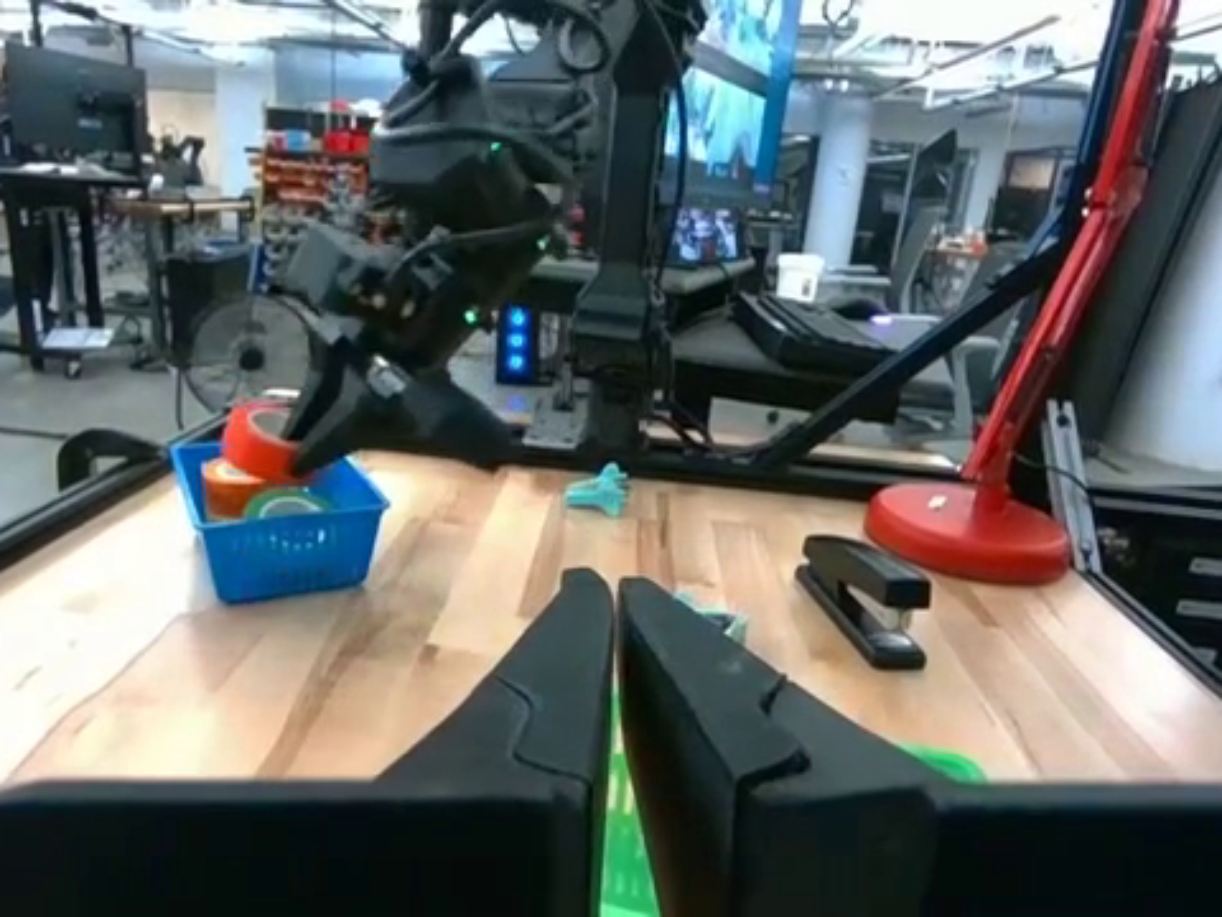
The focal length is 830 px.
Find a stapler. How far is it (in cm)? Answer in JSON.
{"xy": [846, 564], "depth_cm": 49.0}
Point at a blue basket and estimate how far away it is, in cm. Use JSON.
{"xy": [286, 556], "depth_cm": 45.4}
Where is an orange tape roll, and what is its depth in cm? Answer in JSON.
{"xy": [258, 454], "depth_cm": 48.1}
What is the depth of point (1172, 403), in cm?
325.2
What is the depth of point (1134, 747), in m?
0.391
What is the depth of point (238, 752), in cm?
35.0
